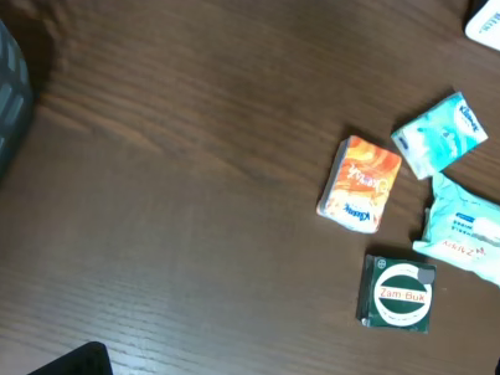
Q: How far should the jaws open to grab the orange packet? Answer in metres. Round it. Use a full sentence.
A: Edge to edge, the orange packet spans 0.05 m.
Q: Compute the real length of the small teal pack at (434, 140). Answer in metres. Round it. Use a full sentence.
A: The overall length of the small teal pack at (434, 140) works out to 0.08 m.
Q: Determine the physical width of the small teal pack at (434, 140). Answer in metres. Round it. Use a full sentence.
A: The small teal pack at (434, 140) is approximately 0.05 m in width.
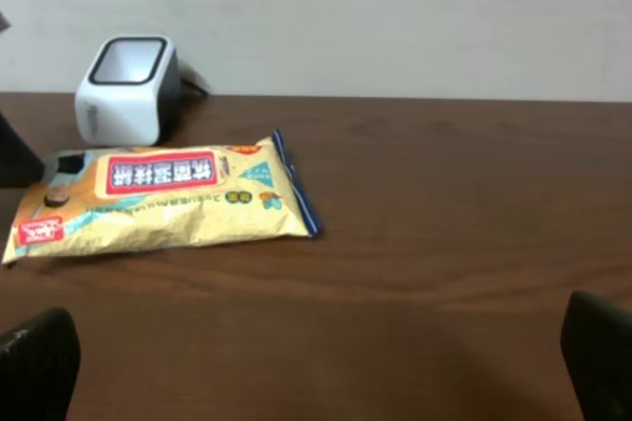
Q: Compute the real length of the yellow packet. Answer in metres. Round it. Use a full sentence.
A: The overall length of the yellow packet works out to 0.21 m.
